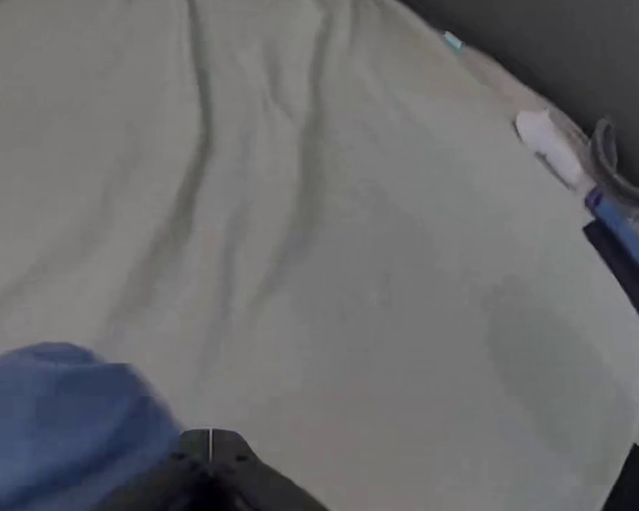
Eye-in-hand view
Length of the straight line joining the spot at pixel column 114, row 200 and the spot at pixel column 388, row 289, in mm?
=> 202
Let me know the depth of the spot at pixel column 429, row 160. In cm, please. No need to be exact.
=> 41
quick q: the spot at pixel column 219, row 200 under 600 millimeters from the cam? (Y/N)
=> Y
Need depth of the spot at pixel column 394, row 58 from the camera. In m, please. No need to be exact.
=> 0.57
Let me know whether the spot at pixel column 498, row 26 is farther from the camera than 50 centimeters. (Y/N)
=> Y
